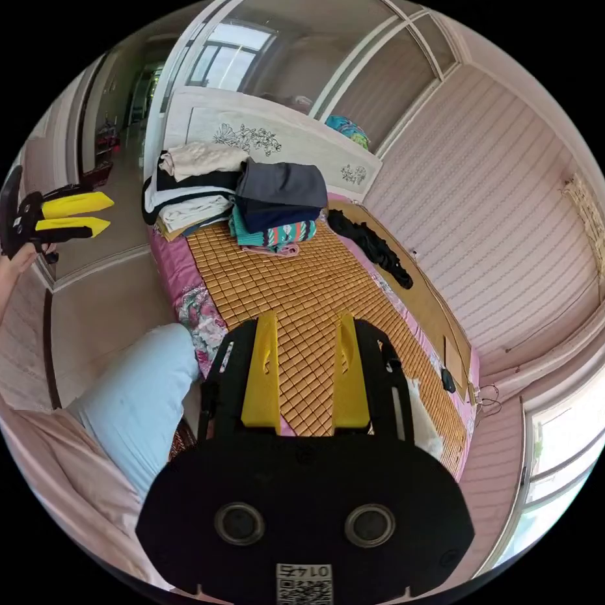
Along the viewing direction, how far away is the spot at pixel (302, 173)? Round it. Reply in plain English.

50 centimetres or so.

Checking: how far is the spot at pixel (437, 198) from my camera right now? Round it. Reply in plain English.

Maybe 112 centimetres.

Give me the depth of the spot at pixel (172, 250). Round it. Reply in plain English.

Roughly 46 centimetres.

How far is the spot at pixel (309, 298) from where the picture was taken? Round it. Reply in plain English.

That's 60 centimetres.

In three-dimensional space, how far apart are the spot at pixel (339, 308) and the spot at pixel (212, 162)? Round it. Reply in plain English.

Somewhere around 62 centimetres.

Would you say the spot at pixel (380, 397) or the spot at pixel (339, 308) is farther from the camera? Reply in plain English.

The spot at pixel (339, 308) is further away.

What's the range from the camera to the spot at pixel (212, 162)? Round it. Reply in plain English.

Around 39 centimetres.

